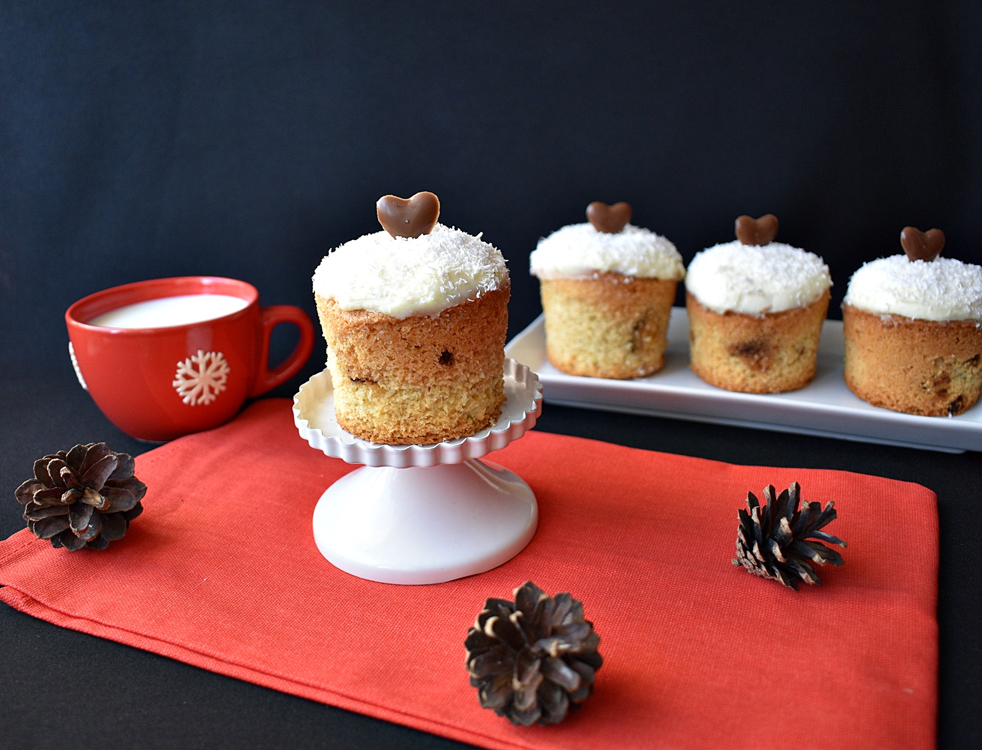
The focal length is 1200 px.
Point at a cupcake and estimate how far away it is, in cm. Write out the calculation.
Pixel: (413, 328)
Edge pixels: (407, 201), (420, 442)
Size in pixels = √((420 - 407)² + (442 - 201)²) = 241 px
Real size ≈ 9.6 cm
Depth = focal length · real size / size in pixels = 1200 · 9.6 / 241 = 47.8 cm
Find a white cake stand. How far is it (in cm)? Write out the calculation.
Pixel: (421, 493)
Edge pixels: (321, 497), (529, 489)
Size in pixels = √((529 - 321)² + (497 - 489)²) = 208 px
Real size ≈ 8.7 cm
Depth = focal length · real size / size in pixels = 1200 · 8.7 / 208 = 50.2 cm
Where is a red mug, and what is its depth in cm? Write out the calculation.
Pixel: (179, 356)
Edge pixels: (75, 366), (312, 345)
Size in pixels = √((312 - 75)² + (366 - 345)²) = 238 px
Real size ≈ 12.2 cm
Depth = focal length · real size / size in pixels = 1200 · 12.2 / 238 = 61.5 cm
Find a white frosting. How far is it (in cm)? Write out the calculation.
Pixel: (410, 271)
Edge pixels: (313, 279), (504, 265)
Size in pixels = √((504 - 313)² + (279 - 265)²) = 192 px
Real size ≈ 7.5 cm
Depth = focal length · real size / size in pixels = 1200 · 7.5 / 192 = 46.9 cm
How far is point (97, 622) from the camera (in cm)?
46.7
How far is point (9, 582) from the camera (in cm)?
48.5
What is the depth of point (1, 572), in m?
0.491
